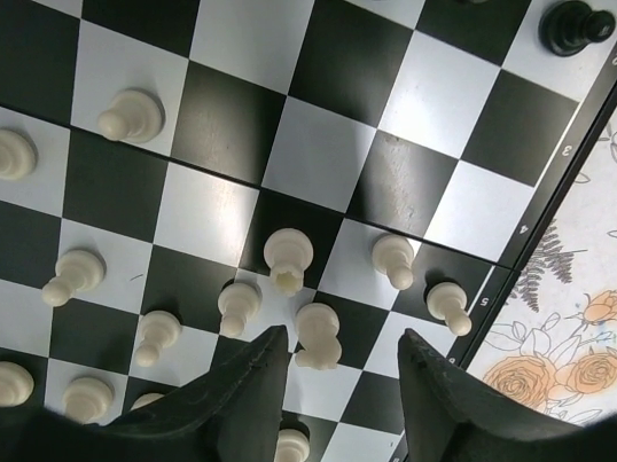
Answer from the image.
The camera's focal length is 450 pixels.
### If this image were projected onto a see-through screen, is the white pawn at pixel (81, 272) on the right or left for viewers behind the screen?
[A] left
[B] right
B

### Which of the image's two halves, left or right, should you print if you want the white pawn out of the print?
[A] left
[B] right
B

